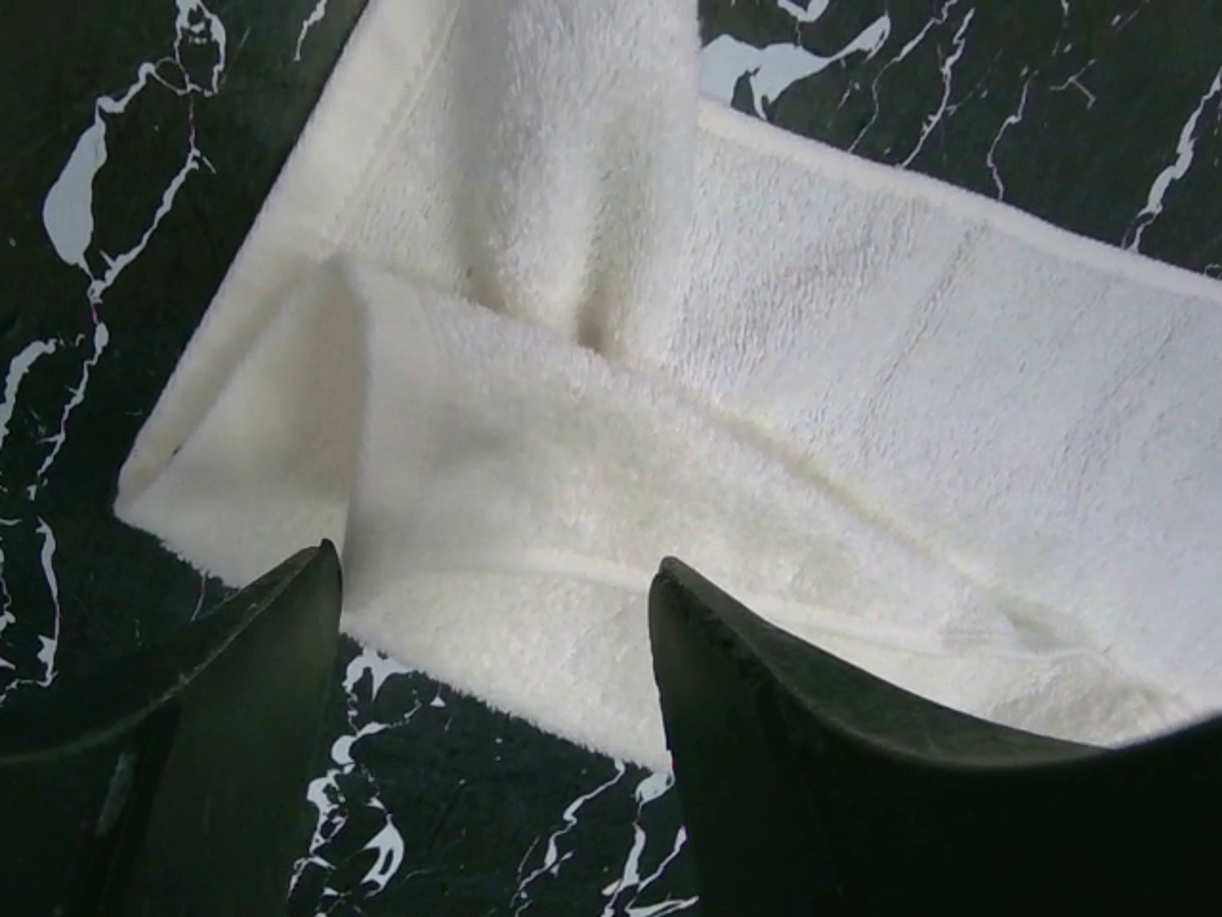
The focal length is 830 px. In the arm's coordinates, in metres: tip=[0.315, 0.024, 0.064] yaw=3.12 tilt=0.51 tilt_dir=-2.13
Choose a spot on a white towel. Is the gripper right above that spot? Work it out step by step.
White towel: at (608, 335)
Where the gripper would land: (449, 490)
Offset right in the image ≈ 0.039 m
Offset up in the image ≈ 0.029 m
Image right, in the arm's axes = (cos(yaw), sin(yaw)) = (cos(3.12), sin(3.12)) = (-1.000, 0.022)
Image up, in the arm's axes = (-sin(yaw), cos(yaw)) = (-0.022, -1.000)
Move = offset right × image right + offset up × image up = 0.039 × (-1.000, 0.022) + 0.029 × (-0.022, -1.000) = (-0.040, -0.028) m
New position = tip + move = (0.315, 0.024) + (-0.040, -0.028) = (0.275, -0.004) m
Distance to move = √((-0.040)² + (-0.028)²) = 0.049 m
Lined up (within 0.02 m)? 0.049 ≥ 0.02, so no
